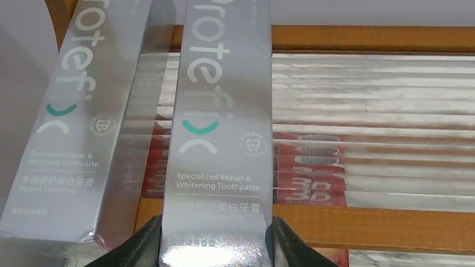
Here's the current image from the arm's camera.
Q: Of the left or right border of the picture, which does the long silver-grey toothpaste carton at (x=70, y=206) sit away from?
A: right
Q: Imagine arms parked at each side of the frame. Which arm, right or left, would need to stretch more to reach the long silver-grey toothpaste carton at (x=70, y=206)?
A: right
